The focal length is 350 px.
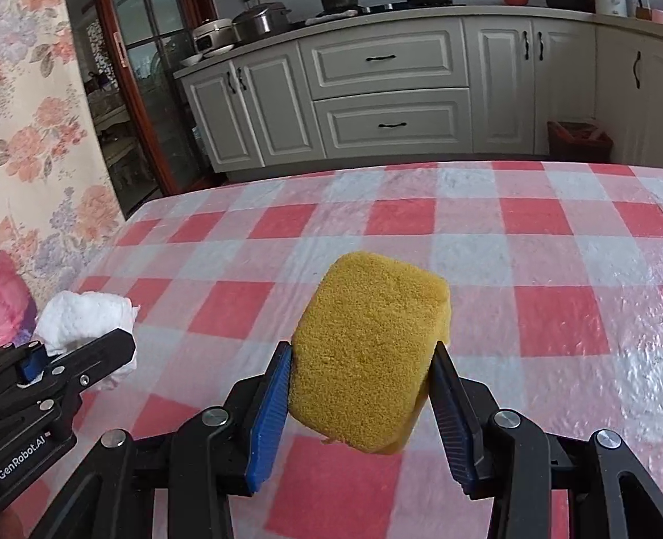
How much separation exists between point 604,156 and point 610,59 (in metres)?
0.400

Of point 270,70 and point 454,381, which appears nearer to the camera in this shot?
point 454,381

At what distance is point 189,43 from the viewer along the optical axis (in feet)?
6.088

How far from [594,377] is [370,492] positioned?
130 mm

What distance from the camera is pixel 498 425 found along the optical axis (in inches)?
2.66

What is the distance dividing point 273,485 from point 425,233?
20.7 cm

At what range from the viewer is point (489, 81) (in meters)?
1.212

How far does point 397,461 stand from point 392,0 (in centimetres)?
200.5

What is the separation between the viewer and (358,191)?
0.341 meters

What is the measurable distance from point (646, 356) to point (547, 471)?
160mm

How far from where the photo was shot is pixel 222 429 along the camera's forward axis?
2.85 inches

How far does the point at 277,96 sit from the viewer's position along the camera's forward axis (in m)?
1.584

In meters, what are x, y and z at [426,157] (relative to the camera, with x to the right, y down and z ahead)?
(0.440, -0.530, 1.551)

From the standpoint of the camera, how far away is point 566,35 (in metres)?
0.940

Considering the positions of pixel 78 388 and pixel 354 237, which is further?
pixel 354 237

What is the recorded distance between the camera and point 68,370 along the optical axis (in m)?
0.120

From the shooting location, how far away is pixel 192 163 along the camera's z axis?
6.897 feet

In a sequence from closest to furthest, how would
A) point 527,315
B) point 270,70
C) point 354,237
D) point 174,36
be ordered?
point 527,315, point 354,237, point 270,70, point 174,36

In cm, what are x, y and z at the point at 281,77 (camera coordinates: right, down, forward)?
(-25.5, -92.3, 150.8)

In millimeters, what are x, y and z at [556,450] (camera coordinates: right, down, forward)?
(52, 43, 62)

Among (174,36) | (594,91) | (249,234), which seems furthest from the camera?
(174,36)

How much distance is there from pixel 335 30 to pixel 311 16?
1.976 feet

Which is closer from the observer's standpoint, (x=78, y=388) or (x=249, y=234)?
(x=78, y=388)
